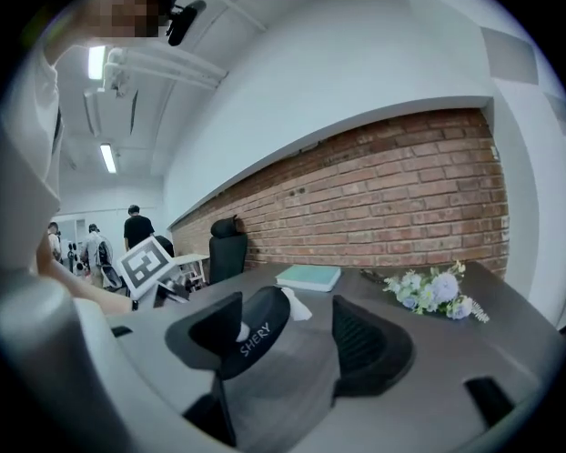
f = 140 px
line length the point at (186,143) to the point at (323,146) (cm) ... 227.3
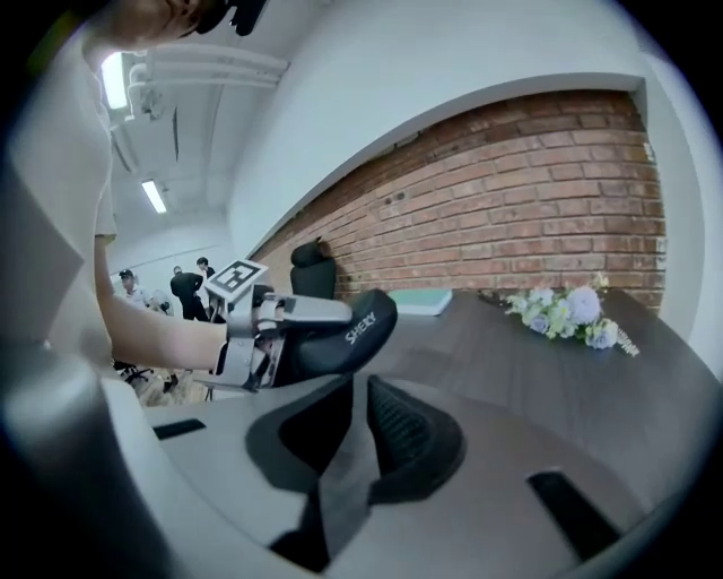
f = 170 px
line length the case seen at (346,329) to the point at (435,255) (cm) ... 62.4
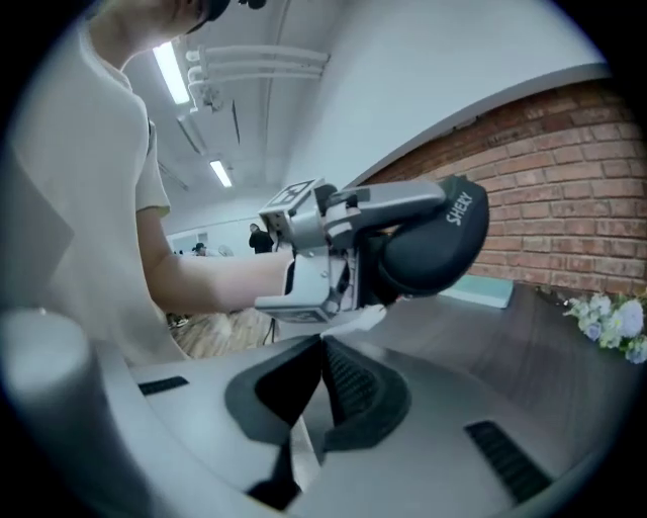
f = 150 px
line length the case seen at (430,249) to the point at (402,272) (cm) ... 2.6
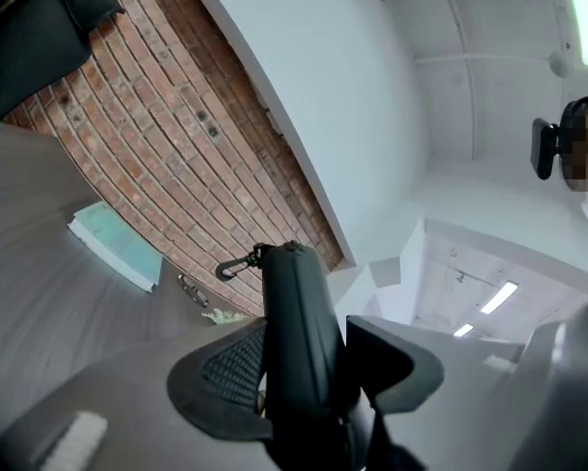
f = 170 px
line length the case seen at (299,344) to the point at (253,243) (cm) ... 70.4
